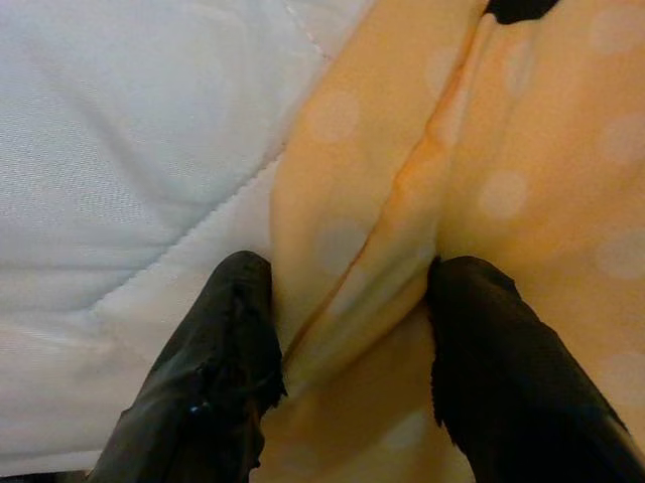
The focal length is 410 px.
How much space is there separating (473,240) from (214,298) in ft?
0.185

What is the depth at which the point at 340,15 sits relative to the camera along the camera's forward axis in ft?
0.267

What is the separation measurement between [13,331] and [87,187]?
4.1 cm

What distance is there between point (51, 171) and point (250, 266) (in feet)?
0.155

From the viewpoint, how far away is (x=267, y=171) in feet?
0.293

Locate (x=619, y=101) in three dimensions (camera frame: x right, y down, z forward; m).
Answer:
(0.062, -0.028, 0.085)

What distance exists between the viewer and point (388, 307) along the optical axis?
0.086 meters

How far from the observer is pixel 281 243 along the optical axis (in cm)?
8.4

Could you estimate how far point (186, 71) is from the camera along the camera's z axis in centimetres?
8.4

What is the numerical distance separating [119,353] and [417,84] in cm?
9.3

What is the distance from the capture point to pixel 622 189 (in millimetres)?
87

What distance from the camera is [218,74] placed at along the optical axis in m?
0.085

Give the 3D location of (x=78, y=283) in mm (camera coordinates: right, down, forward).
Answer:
(-58, 11, 97)

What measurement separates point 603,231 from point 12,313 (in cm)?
13.5

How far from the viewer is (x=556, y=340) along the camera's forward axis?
0.066 meters

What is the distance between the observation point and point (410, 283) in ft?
0.284

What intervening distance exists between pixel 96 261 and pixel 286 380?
53 millimetres

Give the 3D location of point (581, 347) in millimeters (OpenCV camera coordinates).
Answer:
(58, 25, 92)
